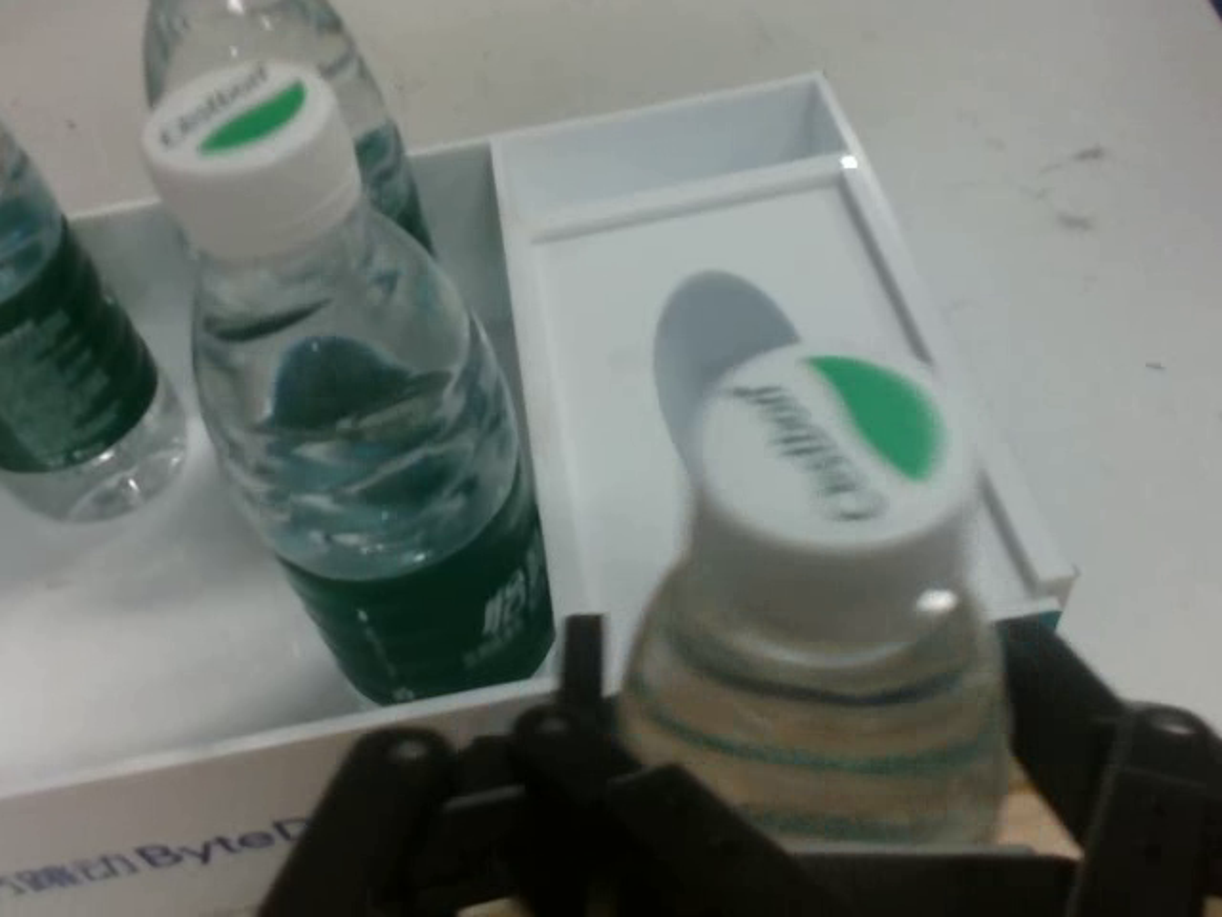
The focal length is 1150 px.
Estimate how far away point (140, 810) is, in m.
0.25
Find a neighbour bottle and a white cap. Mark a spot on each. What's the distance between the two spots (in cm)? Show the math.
Neighbour bottle: at (354, 396), depth ≈ 20.9 cm
White cap: at (249, 144), depth ≈ 17.8 cm
Offset in the image plane ≈ 3.8 cm
Depth offset = 20.9 - 17.8 = 3.1 cm
Distance = √(offset in the image plane² + depth offset²) = √(3.8² + 3.1²) = 4.9 cm
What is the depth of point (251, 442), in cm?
21.5
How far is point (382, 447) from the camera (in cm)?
21.6
